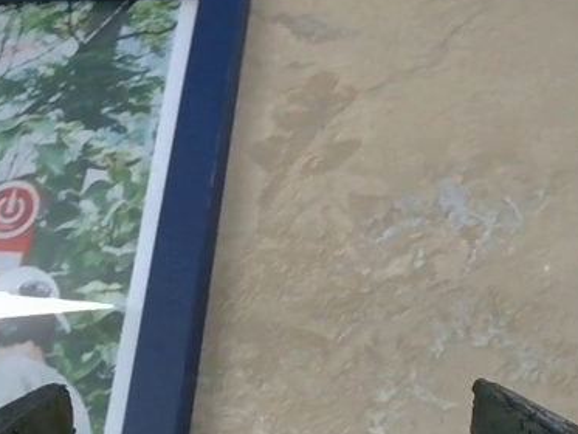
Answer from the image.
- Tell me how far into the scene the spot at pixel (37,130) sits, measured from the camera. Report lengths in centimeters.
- 31.4 centimeters
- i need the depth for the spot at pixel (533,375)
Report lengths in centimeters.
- 24.9 centimeters
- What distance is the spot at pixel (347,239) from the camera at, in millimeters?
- 283 millimeters
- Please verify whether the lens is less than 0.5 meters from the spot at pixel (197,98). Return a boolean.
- True
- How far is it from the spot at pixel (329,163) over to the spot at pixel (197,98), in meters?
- 0.065 meters
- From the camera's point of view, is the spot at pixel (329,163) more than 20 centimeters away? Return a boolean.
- True
